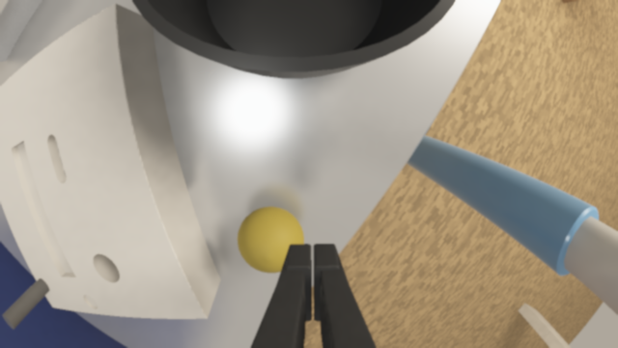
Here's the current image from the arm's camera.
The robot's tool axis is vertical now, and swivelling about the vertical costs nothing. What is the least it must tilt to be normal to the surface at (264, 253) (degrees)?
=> 10
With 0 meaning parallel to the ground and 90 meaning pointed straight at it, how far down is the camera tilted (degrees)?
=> 73
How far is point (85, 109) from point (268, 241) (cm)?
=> 12.4
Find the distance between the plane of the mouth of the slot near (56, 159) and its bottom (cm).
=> 0.8
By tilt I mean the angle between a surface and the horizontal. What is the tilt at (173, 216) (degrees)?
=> 90
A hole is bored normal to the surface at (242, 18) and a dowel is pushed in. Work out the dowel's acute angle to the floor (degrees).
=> 90
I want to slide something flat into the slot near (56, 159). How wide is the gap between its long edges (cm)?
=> 1.1
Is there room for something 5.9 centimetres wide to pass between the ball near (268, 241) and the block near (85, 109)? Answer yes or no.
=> No
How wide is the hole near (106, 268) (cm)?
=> 2.3
